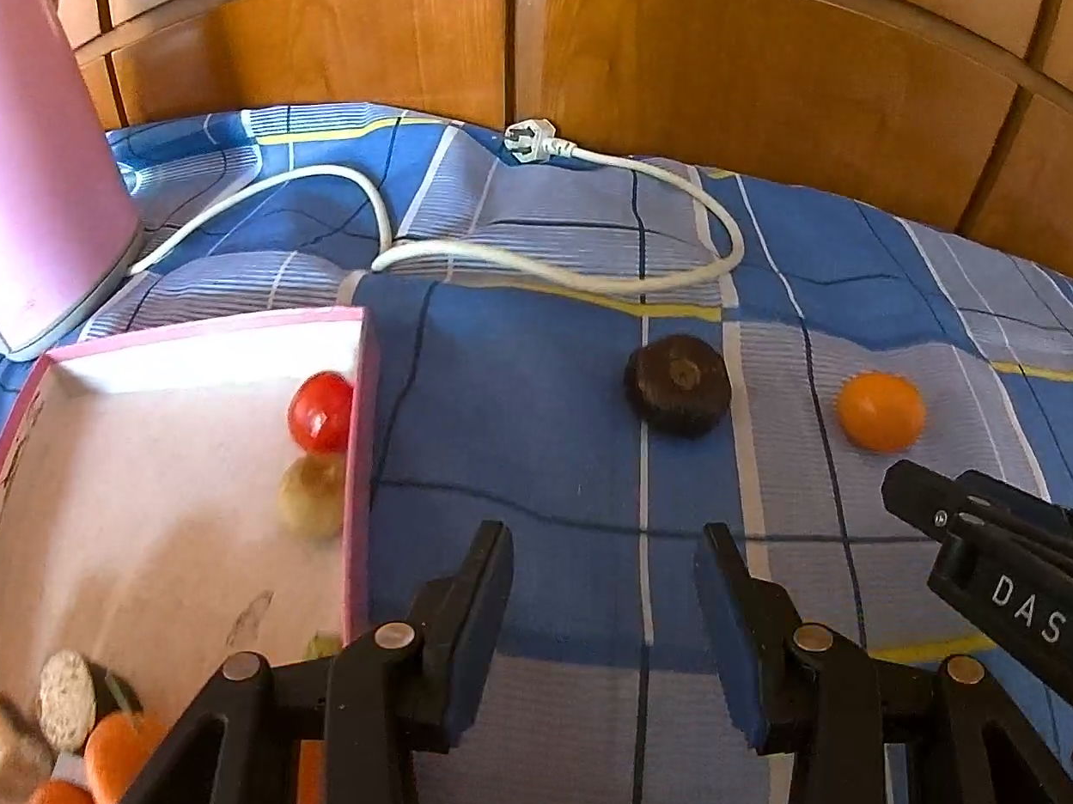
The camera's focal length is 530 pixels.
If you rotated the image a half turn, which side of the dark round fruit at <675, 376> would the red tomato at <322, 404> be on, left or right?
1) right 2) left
1) right

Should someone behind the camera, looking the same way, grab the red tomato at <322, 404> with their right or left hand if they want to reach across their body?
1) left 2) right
2) right

